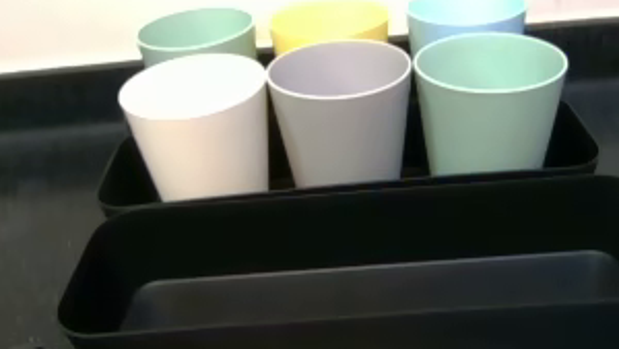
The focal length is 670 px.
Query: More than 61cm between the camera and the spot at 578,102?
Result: Nope
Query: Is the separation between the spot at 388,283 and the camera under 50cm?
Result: Yep
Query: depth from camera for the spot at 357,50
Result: 36.9cm
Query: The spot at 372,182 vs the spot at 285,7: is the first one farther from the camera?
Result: Nope
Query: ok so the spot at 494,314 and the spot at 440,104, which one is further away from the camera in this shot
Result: The spot at 440,104
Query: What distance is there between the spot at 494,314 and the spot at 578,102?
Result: 25.8cm
